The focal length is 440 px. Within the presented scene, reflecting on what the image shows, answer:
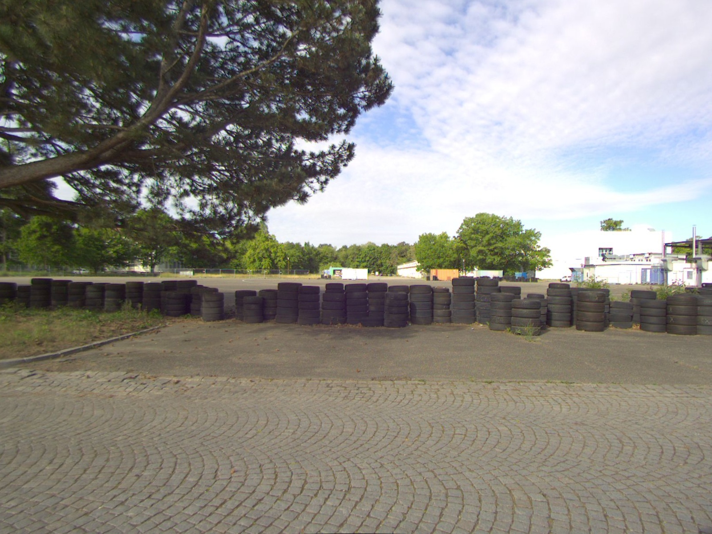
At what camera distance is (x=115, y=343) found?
26.8 ft

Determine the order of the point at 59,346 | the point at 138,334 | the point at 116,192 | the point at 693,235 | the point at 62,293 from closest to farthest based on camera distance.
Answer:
1. the point at 59,346
2. the point at 138,334
3. the point at 116,192
4. the point at 62,293
5. the point at 693,235

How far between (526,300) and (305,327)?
211 inches

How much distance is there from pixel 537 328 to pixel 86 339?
10005mm

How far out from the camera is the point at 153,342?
27.6 ft

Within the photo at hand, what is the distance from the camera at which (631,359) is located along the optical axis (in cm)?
744

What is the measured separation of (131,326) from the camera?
10033mm

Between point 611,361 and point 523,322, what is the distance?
8.57 feet

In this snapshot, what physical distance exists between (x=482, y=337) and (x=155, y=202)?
7.70 meters

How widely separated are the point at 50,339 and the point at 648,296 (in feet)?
47.6

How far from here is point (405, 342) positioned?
8802mm

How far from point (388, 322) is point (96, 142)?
8.34 m

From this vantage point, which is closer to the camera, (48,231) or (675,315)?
(675,315)

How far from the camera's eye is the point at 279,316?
42.6ft

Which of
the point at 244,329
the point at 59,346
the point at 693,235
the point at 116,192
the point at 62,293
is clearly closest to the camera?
the point at 59,346

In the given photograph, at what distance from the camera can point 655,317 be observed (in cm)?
1224

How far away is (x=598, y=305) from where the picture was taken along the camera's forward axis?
11714 millimetres

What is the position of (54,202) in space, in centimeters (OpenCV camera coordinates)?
(-778, -159, 1134)

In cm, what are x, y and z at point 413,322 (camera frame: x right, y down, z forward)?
(153, 143, 1171)

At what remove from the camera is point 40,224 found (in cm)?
1521

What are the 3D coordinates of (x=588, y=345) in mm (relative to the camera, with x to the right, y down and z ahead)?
(4550, 1483, 8567)

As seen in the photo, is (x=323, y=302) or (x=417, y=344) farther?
(x=323, y=302)

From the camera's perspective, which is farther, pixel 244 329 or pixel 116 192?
pixel 116 192
